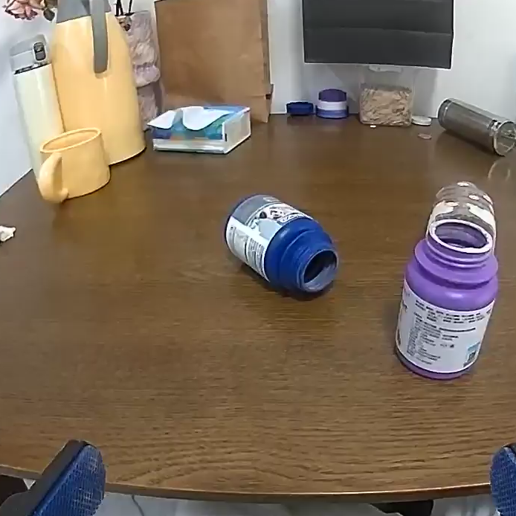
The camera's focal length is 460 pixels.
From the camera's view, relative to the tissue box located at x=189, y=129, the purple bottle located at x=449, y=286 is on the right.
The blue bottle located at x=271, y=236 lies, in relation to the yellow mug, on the right side of it in the image.
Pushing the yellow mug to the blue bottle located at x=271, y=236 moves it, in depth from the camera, closer
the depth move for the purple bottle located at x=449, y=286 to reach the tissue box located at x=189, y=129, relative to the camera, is farther
